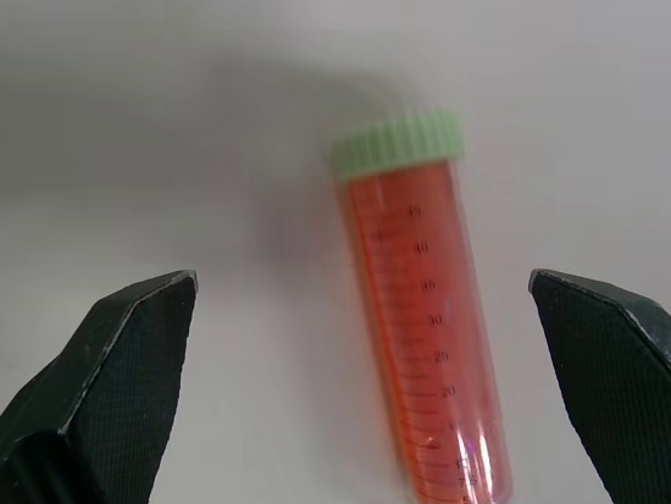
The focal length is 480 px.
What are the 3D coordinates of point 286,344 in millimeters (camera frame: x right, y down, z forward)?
(-14, 26, 134)

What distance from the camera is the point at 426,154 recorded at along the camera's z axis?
0.120m

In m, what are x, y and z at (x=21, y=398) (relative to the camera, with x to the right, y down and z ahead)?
(-0.040, 0.019, 0.060)

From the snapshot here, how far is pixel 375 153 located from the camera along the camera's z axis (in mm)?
120

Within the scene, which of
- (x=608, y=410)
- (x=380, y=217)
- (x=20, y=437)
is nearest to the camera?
(x=20, y=437)

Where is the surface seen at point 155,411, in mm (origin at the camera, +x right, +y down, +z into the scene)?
(-29, 26, 76)

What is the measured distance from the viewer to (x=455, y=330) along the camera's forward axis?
0.417 ft

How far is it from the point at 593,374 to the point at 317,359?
76 millimetres

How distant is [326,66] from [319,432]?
4.08 inches

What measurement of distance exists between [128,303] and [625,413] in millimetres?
76

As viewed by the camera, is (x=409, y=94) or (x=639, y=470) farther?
(x=409, y=94)

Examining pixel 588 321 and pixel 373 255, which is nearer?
pixel 588 321

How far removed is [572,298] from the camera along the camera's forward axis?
0.085 metres

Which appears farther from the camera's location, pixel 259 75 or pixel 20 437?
pixel 259 75

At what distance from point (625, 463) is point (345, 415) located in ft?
0.268

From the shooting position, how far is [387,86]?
0.445 feet

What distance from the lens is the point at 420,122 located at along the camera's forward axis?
4.76 inches

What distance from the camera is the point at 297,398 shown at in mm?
136

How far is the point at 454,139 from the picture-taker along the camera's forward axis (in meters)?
0.129

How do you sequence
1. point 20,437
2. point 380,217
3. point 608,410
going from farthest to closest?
point 380,217, point 608,410, point 20,437

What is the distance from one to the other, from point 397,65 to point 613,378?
98mm

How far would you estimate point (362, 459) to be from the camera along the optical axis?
0.471 feet
